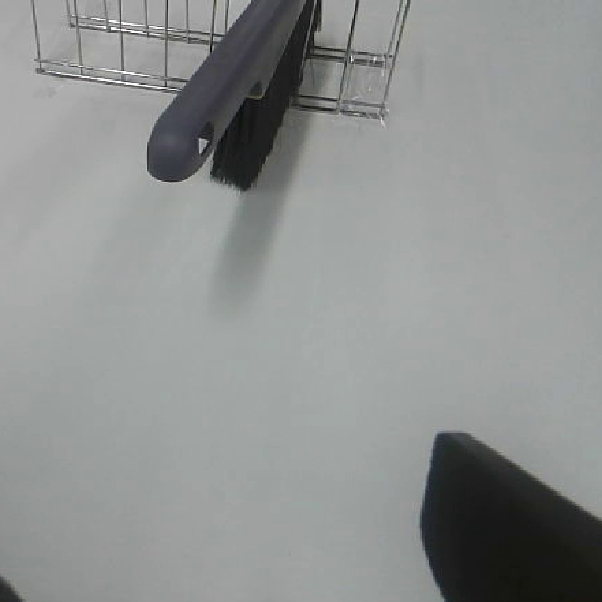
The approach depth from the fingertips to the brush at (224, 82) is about 28.3 cm.
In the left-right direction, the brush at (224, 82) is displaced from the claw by 1.7 cm to the right.
